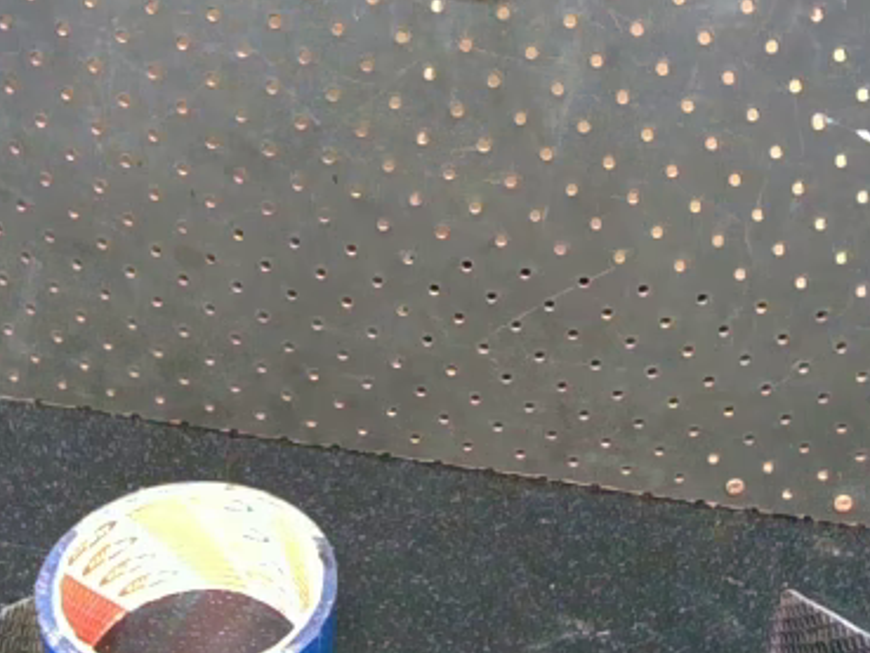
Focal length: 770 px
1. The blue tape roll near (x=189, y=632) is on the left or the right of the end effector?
Left
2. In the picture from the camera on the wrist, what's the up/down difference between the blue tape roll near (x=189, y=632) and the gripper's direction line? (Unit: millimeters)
Down: 145 millimeters
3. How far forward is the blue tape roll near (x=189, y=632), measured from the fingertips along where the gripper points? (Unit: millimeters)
128 millimeters
